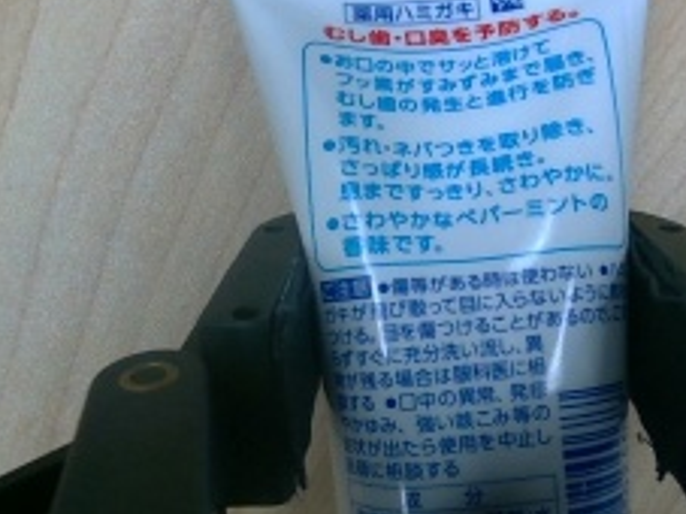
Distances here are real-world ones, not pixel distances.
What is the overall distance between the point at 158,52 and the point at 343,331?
0.188 ft

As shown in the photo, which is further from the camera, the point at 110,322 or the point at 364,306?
the point at 110,322

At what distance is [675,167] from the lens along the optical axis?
0.101m

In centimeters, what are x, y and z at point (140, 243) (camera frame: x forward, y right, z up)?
(11.2, -3.3, 0.2)

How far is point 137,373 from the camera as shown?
0.075 m

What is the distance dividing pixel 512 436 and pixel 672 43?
6.8 cm

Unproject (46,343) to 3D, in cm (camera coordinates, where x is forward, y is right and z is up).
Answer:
(11.5, -4.9, -1.5)

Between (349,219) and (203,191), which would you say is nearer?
(349,219)

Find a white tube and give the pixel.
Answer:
(463, 198)

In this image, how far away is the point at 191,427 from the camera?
66 mm

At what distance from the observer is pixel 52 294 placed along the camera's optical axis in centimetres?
11.4

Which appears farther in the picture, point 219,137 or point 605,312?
point 219,137

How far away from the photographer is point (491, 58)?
0.080 m

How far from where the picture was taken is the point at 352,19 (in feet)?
0.271

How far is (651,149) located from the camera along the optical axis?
0.332ft

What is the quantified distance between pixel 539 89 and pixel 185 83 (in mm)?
58

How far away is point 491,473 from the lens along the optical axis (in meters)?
0.077
